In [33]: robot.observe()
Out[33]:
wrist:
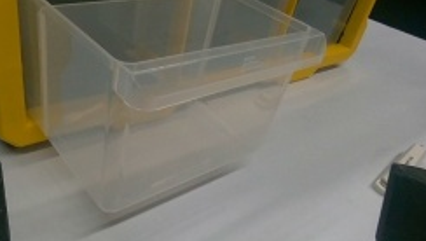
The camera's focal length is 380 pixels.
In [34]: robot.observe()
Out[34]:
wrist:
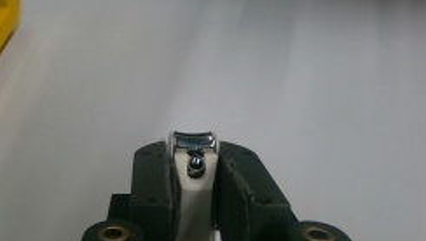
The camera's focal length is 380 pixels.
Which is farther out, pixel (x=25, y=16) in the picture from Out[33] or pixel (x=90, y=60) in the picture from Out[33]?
pixel (x=25, y=16) in the picture from Out[33]
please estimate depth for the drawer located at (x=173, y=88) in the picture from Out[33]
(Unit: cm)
14.0 cm
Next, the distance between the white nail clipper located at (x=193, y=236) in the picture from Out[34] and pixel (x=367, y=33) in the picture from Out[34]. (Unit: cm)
26.4 cm
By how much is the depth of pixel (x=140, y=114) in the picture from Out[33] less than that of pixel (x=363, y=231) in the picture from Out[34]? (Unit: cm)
6.4 cm
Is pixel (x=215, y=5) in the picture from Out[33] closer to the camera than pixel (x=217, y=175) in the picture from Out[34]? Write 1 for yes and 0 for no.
0
